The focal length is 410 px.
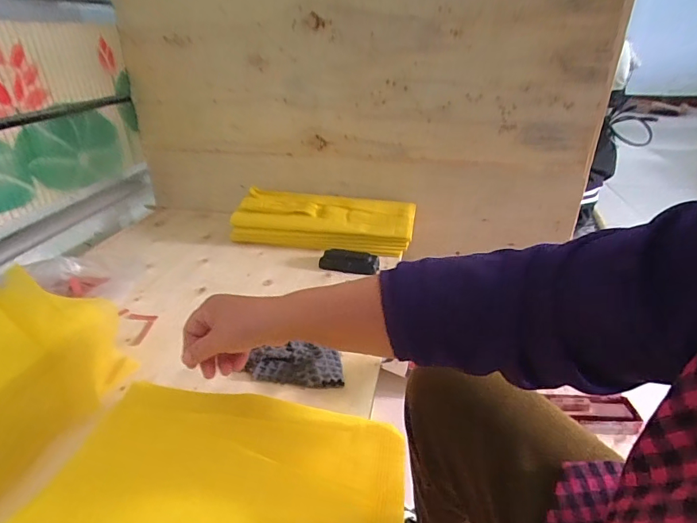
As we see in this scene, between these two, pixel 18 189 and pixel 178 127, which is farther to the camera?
pixel 178 127

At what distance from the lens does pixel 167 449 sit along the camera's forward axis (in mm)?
388

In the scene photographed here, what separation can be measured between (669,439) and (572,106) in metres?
0.77

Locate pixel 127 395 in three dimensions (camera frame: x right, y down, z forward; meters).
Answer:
(-0.241, 0.145, 0.449)

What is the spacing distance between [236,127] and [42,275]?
1.661 ft

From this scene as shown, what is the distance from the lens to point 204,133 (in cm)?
97.2

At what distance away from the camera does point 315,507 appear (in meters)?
0.34

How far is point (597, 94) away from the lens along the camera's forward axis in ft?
2.69

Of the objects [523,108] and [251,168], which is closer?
[523,108]

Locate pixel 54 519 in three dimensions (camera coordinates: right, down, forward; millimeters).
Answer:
(-235, 206, 329)

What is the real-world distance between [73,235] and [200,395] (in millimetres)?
697

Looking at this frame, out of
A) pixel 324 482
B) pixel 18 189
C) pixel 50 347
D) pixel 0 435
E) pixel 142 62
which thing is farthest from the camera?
pixel 142 62

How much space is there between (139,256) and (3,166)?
0.26 metres

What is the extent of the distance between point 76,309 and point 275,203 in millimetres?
460

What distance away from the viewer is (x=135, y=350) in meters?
0.60

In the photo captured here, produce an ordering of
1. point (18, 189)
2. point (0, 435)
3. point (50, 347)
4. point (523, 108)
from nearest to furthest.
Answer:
point (0, 435) < point (50, 347) < point (18, 189) < point (523, 108)

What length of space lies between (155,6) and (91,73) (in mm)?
207

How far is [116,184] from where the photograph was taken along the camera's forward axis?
104.2cm

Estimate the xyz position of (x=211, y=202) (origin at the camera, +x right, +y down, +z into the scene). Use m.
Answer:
(-0.346, -0.149, 1.044)

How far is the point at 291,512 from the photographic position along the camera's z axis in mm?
339

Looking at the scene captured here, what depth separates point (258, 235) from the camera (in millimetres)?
854

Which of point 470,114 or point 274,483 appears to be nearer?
point 274,483

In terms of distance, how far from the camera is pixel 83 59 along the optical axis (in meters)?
0.84
